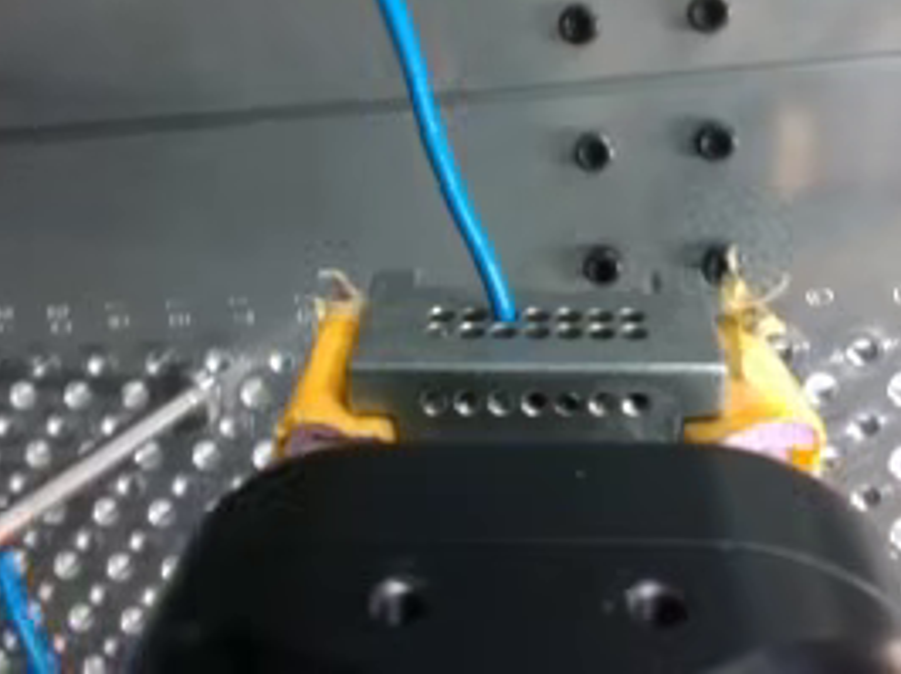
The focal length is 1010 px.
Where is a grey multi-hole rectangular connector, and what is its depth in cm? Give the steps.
Location: (601, 370)
Edges: (353, 357), (719, 357)
Span in pixels = 719 - 353 = 366 px
True span ~ 4.1 cm
Distance = focal length * true span / span in pixels = 1010 * 4.1 / 366 = 11.3 cm
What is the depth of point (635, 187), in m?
0.252
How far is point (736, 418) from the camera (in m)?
0.115
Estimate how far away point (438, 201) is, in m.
0.266
